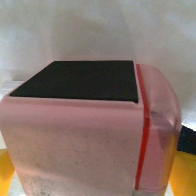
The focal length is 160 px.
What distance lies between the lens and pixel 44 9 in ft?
0.280

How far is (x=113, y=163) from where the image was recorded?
56 millimetres

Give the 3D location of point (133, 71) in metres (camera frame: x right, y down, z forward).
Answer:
(0.016, -0.012, 0.074)

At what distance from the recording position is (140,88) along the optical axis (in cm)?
6.4

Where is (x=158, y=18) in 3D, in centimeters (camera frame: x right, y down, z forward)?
(3.0, -3.9, 8.1)

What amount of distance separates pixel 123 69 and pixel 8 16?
0.073 meters

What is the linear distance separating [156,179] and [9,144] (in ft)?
0.188

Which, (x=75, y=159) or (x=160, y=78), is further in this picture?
(x=160, y=78)

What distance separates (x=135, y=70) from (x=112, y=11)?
33 millimetres

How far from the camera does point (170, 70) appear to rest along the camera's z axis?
92 millimetres

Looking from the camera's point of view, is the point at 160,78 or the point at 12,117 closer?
the point at 12,117

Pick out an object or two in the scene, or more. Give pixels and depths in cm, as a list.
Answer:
- pink block [79,134]: 5.1 cm

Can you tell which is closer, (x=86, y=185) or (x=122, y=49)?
(x=86, y=185)

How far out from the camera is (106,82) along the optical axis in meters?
0.062

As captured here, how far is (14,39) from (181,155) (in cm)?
11.5

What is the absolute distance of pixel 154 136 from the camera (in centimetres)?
5.2

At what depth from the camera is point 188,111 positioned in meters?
0.102

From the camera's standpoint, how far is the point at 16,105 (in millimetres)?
53
